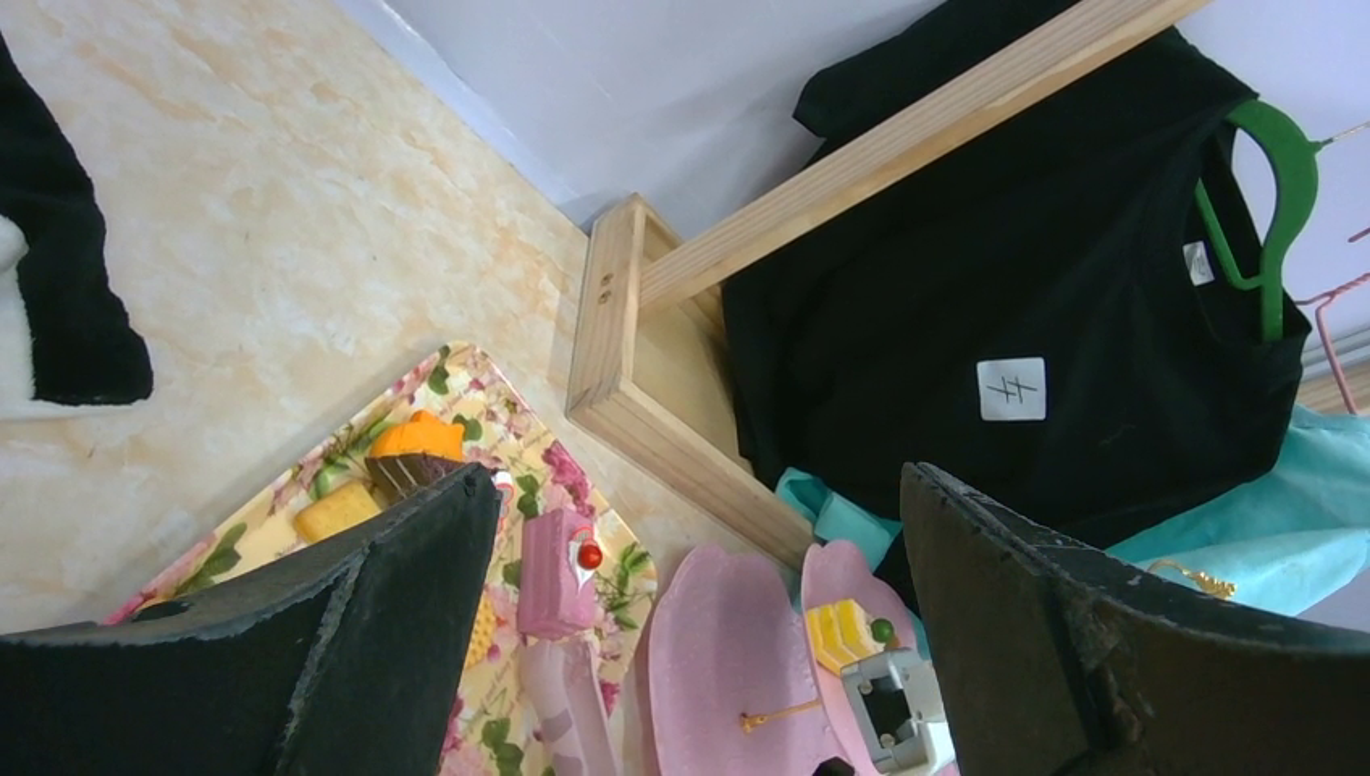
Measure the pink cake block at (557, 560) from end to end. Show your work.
Actual size ≈ 6.9 cm
Edge pixels: (557, 510), (557, 637)
Size in the image = 637 − 510 = 127 px
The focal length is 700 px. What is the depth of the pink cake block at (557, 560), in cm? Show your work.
Distance from the camera = focal length × actual size / size in the image = 700 × 6.9 / 127 = 38.0 cm
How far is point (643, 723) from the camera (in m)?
0.434
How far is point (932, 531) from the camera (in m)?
0.128
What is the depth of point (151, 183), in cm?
32.0
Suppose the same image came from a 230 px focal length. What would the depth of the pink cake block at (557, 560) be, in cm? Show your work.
Distance from the camera = focal length × actual size / size in the image = 230 × 6.9 / 127 = 12.5 cm
